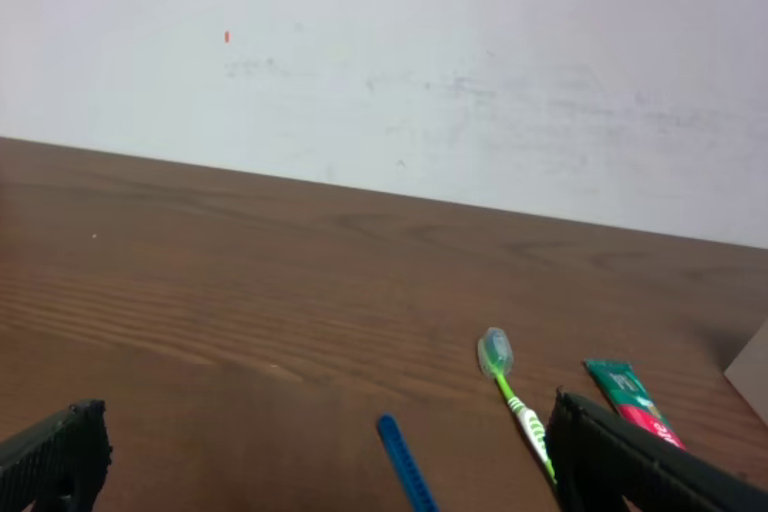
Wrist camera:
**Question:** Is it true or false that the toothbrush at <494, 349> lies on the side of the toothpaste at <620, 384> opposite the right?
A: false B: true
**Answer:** B

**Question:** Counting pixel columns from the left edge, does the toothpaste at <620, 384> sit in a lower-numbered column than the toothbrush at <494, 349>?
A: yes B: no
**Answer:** B

